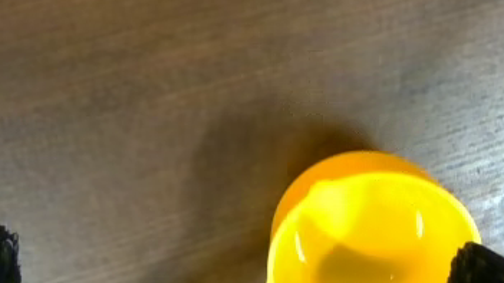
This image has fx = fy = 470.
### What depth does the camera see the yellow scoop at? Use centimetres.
17.0cm

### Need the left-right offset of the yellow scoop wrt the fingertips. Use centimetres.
Right by 4.9cm

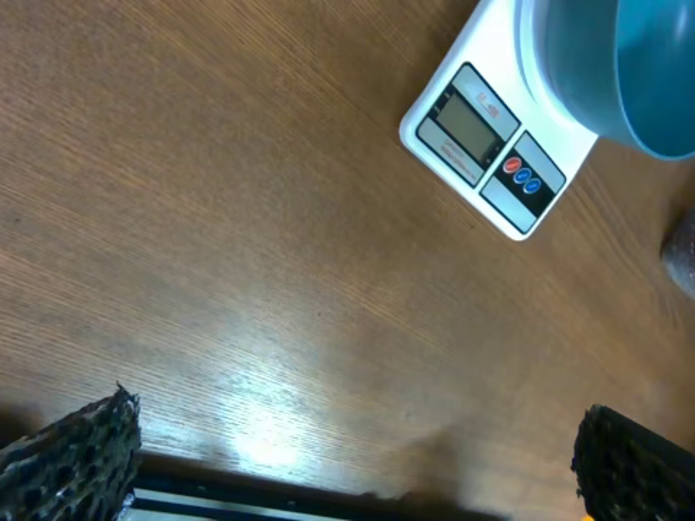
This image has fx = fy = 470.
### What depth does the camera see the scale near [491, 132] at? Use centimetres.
31.9cm

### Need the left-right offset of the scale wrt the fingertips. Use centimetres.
Right by 8.5cm

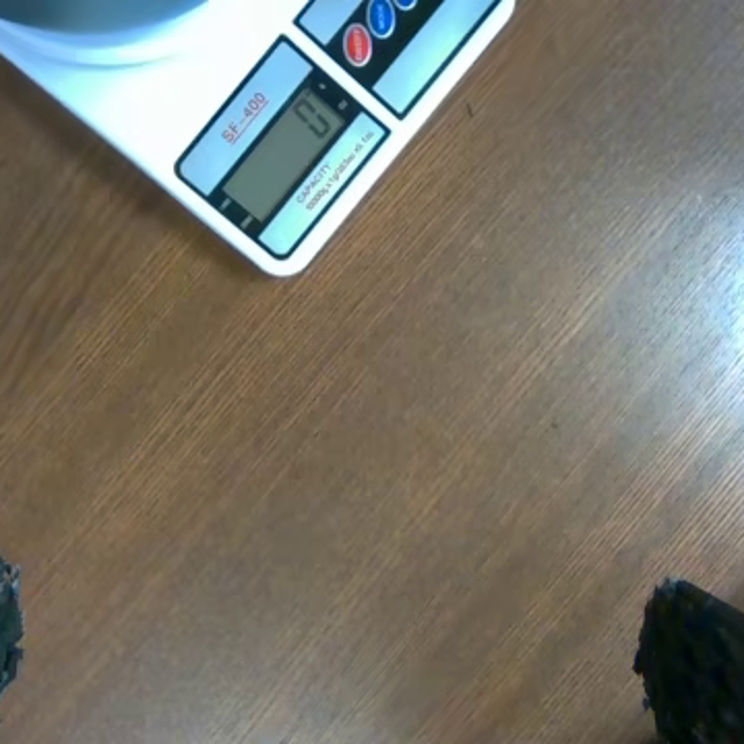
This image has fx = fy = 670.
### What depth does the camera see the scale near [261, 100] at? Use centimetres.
25.7cm

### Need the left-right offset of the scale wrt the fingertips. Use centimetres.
Left by 3.1cm

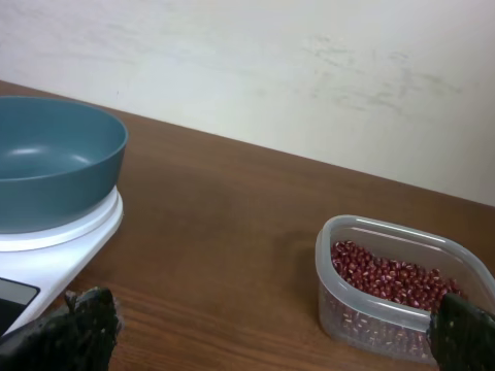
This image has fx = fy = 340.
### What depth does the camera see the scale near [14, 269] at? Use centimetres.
25.9cm

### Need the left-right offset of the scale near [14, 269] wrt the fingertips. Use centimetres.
Left by 20.7cm

